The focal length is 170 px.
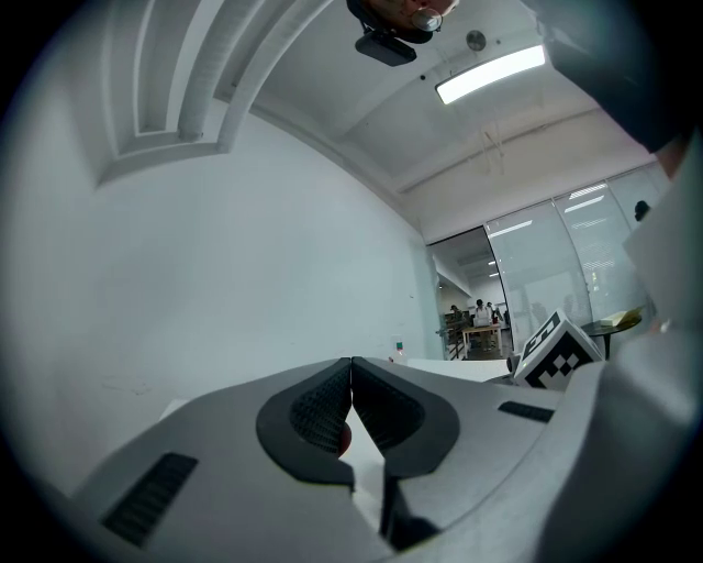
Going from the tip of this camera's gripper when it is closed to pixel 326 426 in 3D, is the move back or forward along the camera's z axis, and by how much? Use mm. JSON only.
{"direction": "back", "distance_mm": 36}

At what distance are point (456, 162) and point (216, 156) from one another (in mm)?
3047

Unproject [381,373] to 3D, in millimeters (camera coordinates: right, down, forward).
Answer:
(16, 50, 83)

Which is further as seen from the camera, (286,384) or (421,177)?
(421,177)

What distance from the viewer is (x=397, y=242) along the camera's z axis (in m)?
1.724

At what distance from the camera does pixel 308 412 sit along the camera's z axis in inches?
2.50

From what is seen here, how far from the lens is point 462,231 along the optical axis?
212.6cm

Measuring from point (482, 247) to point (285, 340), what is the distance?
10.103 feet

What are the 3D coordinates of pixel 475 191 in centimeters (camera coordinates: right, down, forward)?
(185.9, -133.8, 201.4)

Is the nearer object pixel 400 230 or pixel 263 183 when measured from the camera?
pixel 263 183

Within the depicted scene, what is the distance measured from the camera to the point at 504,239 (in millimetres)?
1725

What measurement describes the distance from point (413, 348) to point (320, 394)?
1.627 m

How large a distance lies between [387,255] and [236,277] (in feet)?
3.976

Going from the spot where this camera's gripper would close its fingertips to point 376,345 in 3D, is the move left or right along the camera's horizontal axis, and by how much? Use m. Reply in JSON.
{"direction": "right", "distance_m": 0.156}

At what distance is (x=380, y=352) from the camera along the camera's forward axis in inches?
43.71

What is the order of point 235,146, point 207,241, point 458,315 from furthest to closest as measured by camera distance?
1. point 458,315
2. point 235,146
3. point 207,241

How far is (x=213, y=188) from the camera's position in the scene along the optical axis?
553mm

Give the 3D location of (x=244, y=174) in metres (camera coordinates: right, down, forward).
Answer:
(-0.540, -0.532, 0.667)

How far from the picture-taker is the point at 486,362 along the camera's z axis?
621 millimetres

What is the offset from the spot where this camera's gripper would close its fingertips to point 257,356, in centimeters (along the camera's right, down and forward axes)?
(-37.9, 24.8, 46.0)

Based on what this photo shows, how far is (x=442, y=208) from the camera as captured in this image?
236.9 cm

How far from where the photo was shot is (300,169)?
37.47 inches

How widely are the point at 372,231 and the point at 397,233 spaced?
50.9 centimetres

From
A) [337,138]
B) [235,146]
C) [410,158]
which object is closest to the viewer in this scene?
[235,146]

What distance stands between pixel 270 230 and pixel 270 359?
57.7 cm

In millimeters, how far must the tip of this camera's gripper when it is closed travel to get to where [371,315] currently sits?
1048

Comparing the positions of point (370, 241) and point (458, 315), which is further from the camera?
point (458, 315)
